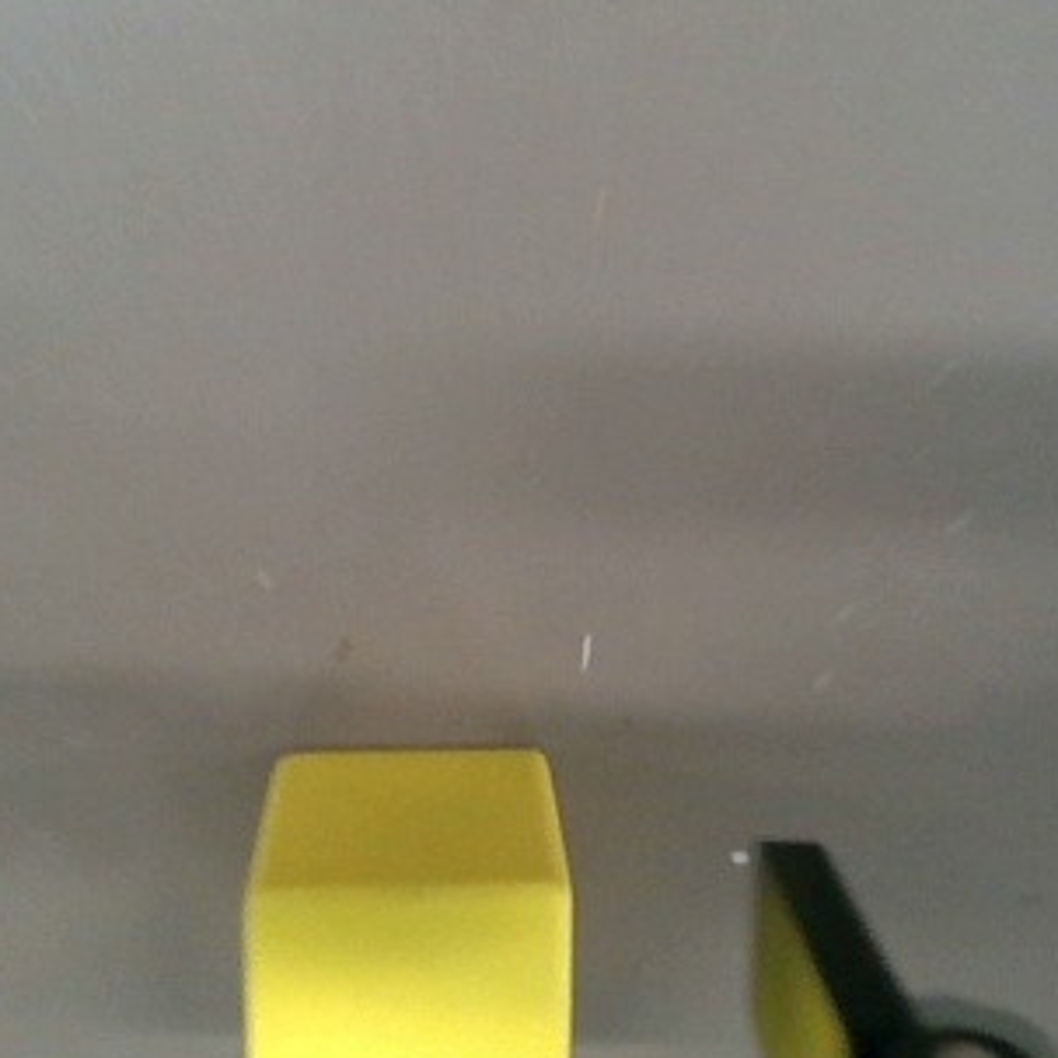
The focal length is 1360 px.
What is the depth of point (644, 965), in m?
0.254
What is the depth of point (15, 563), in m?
0.240
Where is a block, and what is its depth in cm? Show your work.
Position in the image: (410, 958)
Edges: (242, 963), (574, 963)
Size in the image = 574 - 242 = 332 px
Actual size ≈ 4.9 cm
Depth = focal length * actual size / size in the image = 1360 * 4.9 / 332 = 20.1 cm
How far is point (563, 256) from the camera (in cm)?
23.0
